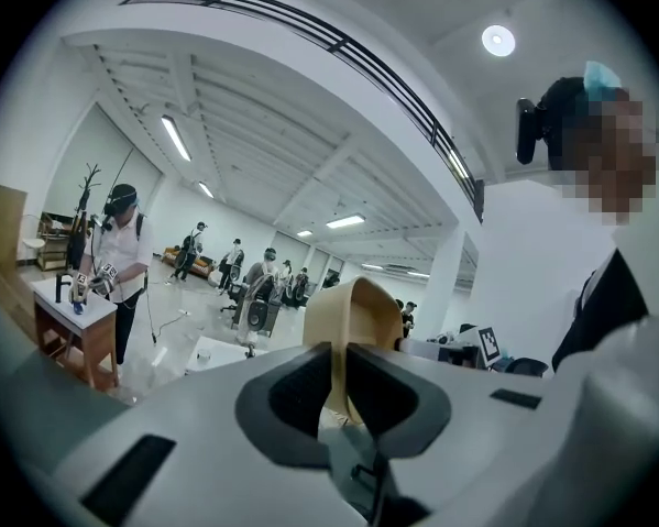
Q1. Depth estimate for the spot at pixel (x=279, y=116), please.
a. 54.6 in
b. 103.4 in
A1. a

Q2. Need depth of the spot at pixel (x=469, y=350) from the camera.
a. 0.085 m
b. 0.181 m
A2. b

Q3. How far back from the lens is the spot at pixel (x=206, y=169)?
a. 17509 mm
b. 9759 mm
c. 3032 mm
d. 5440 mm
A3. c

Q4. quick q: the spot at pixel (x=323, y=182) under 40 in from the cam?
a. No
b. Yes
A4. a

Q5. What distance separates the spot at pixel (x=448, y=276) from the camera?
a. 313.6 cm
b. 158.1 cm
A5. b

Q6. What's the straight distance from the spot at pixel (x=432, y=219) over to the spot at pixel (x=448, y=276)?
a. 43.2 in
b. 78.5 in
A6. a

